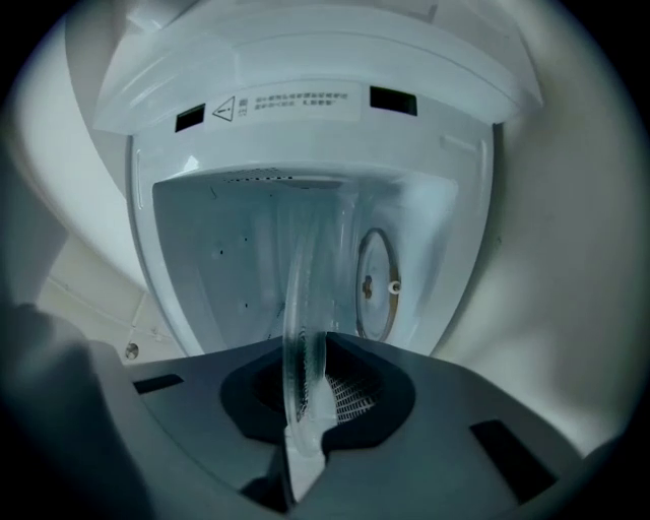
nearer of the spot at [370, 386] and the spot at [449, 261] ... spot at [370, 386]
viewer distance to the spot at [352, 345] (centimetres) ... 9
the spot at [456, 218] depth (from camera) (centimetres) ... 7
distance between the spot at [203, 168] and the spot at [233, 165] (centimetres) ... 2
